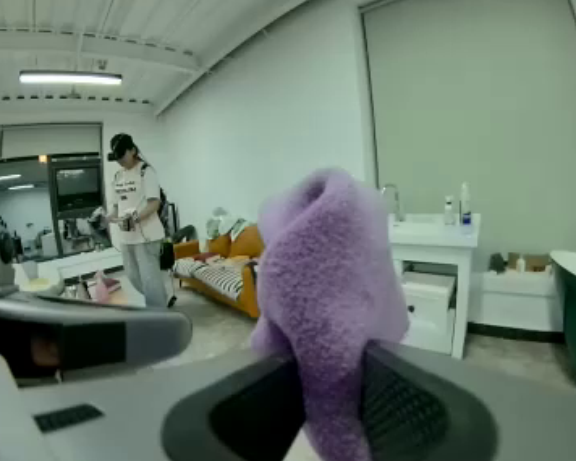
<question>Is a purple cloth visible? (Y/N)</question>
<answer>Y</answer>
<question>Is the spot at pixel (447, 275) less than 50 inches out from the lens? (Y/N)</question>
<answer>Y</answer>
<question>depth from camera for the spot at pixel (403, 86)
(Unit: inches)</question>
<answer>Looks like 57.6 inches.</answer>
